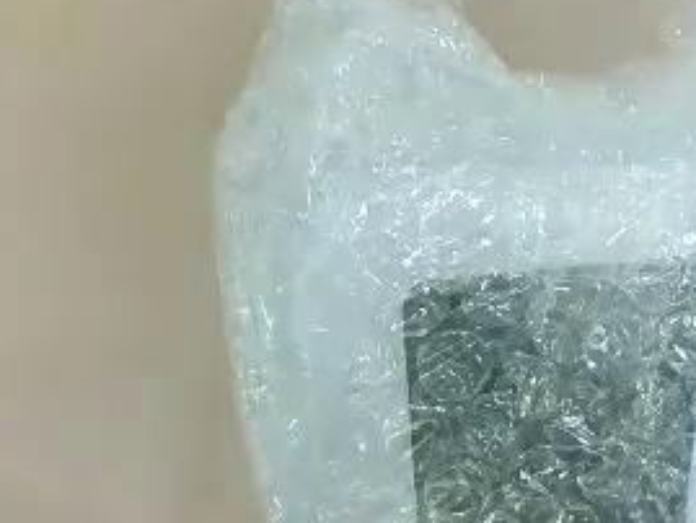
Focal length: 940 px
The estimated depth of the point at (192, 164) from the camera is 13.5 in.
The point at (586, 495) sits 4.4 in from the camera.
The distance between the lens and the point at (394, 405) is 4.2 in.
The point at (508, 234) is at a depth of 4.0 in.
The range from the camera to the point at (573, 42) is 13.2 in.
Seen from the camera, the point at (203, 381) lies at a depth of 14.4 in.
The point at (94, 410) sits 14.4 in from the camera.
